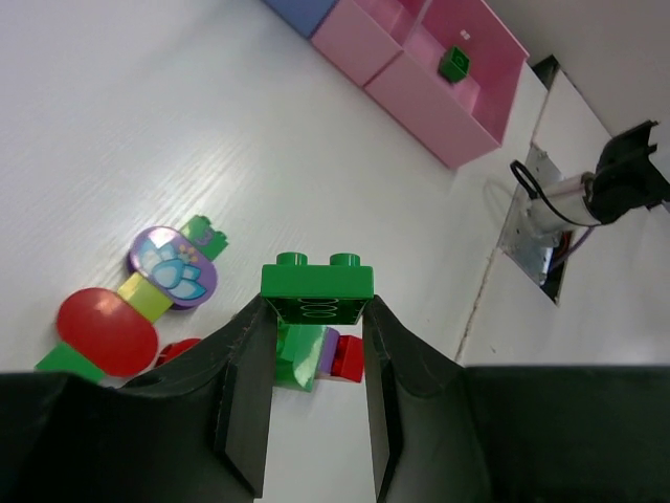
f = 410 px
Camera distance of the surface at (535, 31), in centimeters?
66.8 cm
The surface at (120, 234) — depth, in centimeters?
29.5 cm
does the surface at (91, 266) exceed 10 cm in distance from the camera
yep
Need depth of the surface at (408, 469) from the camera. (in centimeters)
6.4 cm
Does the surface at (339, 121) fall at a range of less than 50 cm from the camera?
yep
